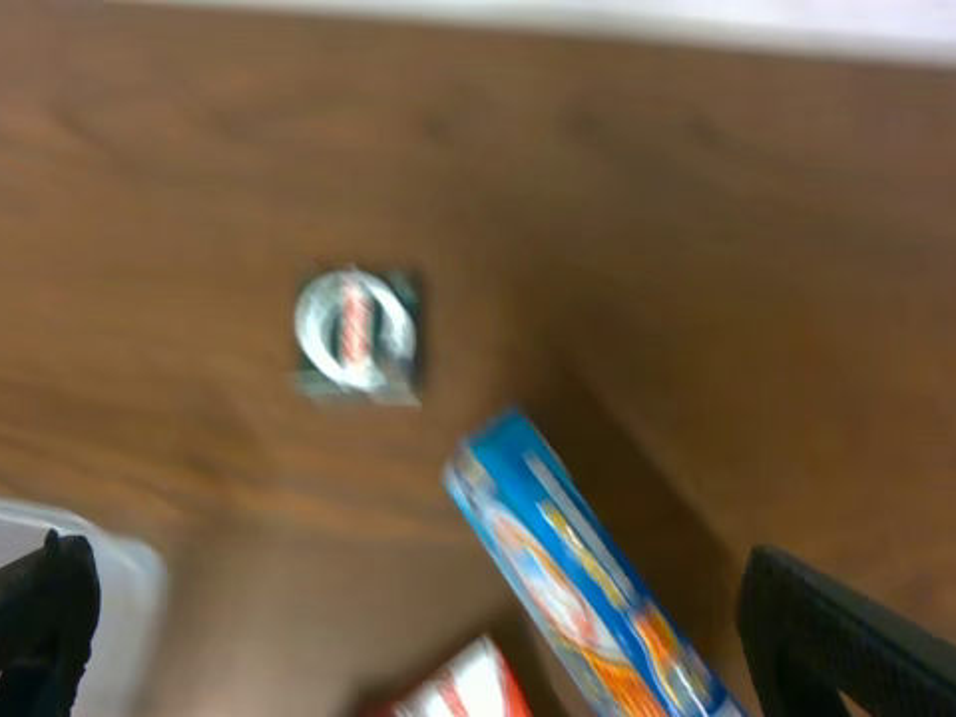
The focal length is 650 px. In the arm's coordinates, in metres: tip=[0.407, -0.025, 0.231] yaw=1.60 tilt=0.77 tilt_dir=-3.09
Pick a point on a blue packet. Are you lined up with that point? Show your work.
Blue packet: pixel (636, 668)
Spot straight below the gripper: (428, 589)
Offset right in the picture ≈ 0.072 m
Offset up in the picture ≈ -0.025 m
Picture right, in the arm's axes = (cos(yaw), sin(yaw)) = (cos(1.60), sin(1.60)) = (-0.029, 1.000)
Picture up, in the arm's axes = (-sin(yaw), cos(yaw)) = (-1.000, -0.029)
Move = offset right * picture right + offset up * picture up = 0.072 * (-0.029, 1.000) + (-0.025) * (-1.000, -0.029) = (0.023, 0.073) m
New position = tip + move = (0.407, -0.025) + (0.023, 0.073) = (0.430, 0.048) m
Length of the move = sqrt(0.023^2 + 0.073^2) = 0.077 m
Lined up (within 0.02 m)? 0.077 >= 0.02, so no
